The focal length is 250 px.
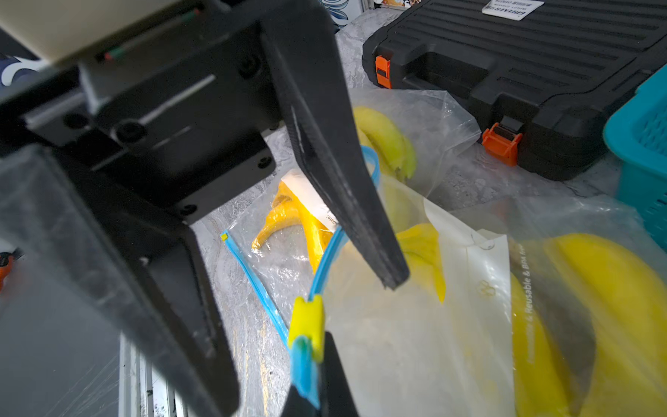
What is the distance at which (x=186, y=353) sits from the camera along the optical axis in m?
0.065

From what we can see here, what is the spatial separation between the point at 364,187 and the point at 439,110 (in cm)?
26.1

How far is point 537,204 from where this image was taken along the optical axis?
0.947 ft

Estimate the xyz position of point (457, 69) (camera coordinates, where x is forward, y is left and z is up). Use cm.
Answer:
(35.0, -16.9, 17.8)

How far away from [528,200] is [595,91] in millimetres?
108

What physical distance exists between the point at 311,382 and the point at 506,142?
12.80 inches

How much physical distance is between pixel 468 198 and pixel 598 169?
0.128 metres

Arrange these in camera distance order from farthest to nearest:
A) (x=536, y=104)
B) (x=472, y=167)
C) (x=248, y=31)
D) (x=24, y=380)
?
(x=24, y=380)
(x=472, y=167)
(x=536, y=104)
(x=248, y=31)

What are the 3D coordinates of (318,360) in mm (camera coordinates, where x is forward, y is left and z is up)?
(75, 5, -42)

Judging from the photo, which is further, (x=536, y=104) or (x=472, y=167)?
(x=472, y=167)

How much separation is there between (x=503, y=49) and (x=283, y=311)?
1.350 ft

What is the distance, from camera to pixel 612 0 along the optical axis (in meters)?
0.301

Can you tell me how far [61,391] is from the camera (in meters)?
0.348

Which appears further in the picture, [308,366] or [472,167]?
[472,167]

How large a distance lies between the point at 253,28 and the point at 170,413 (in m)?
0.390

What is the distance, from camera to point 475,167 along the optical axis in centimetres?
33.8

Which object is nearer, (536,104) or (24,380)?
(536,104)

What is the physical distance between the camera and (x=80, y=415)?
1.047ft

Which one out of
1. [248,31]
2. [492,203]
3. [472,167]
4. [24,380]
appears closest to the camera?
[248,31]

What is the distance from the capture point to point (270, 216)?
37.1cm

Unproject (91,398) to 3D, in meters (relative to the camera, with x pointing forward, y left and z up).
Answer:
(0.327, 0.332, -0.243)

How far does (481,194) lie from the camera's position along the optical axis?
31.6 cm

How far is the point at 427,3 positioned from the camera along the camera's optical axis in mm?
444
